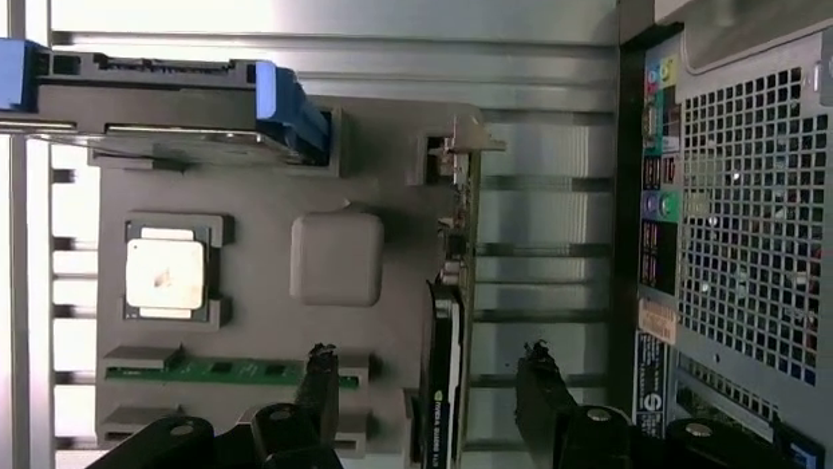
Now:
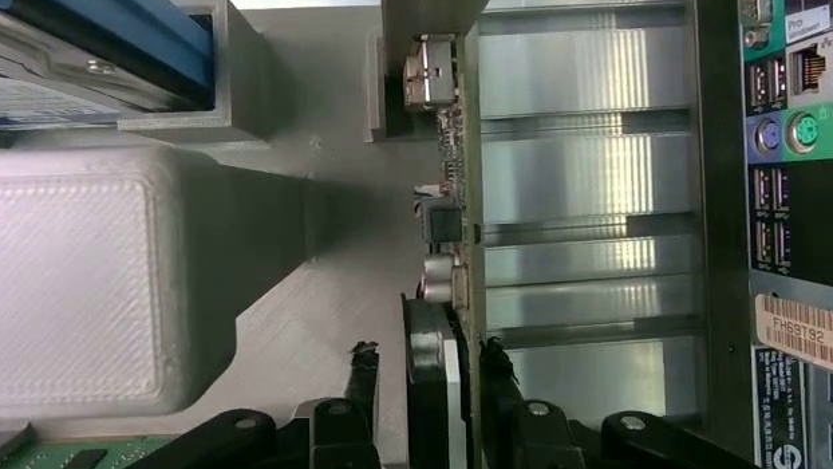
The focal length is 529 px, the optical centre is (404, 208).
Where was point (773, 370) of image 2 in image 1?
[648, 347]
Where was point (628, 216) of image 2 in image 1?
[569, 244]
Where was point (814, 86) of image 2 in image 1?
[671, 180]
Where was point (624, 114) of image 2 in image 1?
[572, 179]
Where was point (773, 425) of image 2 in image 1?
[645, 381]
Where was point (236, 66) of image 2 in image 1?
[341, 140]
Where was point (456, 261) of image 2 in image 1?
[461, 264]
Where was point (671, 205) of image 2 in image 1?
[596, 239]
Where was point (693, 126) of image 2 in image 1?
[612, 191]
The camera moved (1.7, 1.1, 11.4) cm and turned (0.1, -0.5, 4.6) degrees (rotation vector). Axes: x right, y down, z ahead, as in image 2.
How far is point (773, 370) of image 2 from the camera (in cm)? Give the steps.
Match in image 1: (648, 347)
Lens distortion: small
Corrected for the turn = (648, 347) rotated by (-0.1, 0.5, -4.6) degrees = (664, 328)
Parallax in x = 664 − 773 = -109 px
Pixels from centre = 664 − 404 = 260 px
Depth = (focal length × move right − pixels from centre × move ahead) ÷ parallax = (529 × 1.7 − 260 × 11.4) ÷ (-109) = (899.3 − 2964) ÷ (-109) = -2064.7 ÷ (-109) = 18.9 cm
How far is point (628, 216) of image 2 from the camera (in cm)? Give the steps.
Match in image 1: (569, 244)
Lens distortion: small
Corrected for the turn = (569, 244) rotated by (-0.1, 0.5, -4.6) degrees = (576, 231)
Parallax in x = 576 − 628 = -52 px
Pixels from centre = 576 − 404 = 172 px
Depth = (focal length × move right − pixels from centre × move ahead) ÷ parallax = (529 × 1.7 − 172 × 11.4) ÷ (-52) = (899.3 − 1960.8) ÷ (-52) = -1061.5 ÷ (-52) = 20.4 cm
